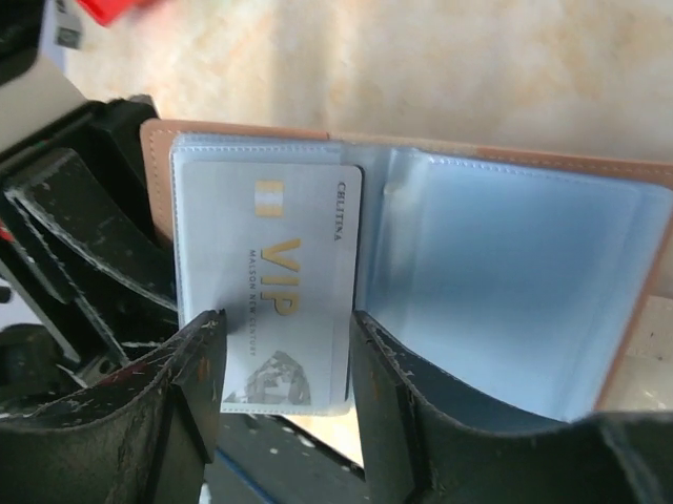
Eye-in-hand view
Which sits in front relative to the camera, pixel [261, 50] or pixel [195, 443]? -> pixel [195, 443]
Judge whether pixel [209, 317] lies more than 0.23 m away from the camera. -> no
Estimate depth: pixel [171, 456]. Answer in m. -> ~0.079 m
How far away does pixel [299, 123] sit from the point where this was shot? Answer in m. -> ~0.275 m
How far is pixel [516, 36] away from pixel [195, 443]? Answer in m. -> ~0.181 m
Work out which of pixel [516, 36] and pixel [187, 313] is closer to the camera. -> pixel [187, 313]
